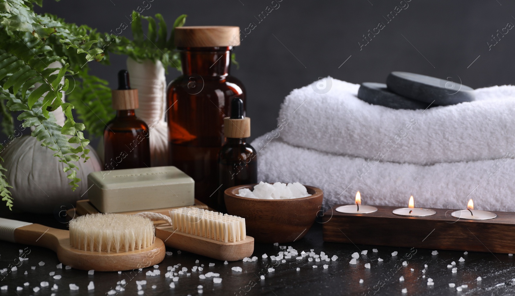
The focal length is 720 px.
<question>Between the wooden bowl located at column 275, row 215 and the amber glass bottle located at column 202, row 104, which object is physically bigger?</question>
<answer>the amber glass bottle</answer>
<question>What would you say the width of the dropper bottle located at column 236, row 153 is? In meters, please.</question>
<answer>0.035m</answer>
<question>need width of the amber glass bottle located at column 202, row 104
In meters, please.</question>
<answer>0.079m</answer>
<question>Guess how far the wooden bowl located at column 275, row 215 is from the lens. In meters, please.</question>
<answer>0.636m</answer>
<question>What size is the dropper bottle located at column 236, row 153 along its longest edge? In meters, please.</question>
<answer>0.111m</answer>
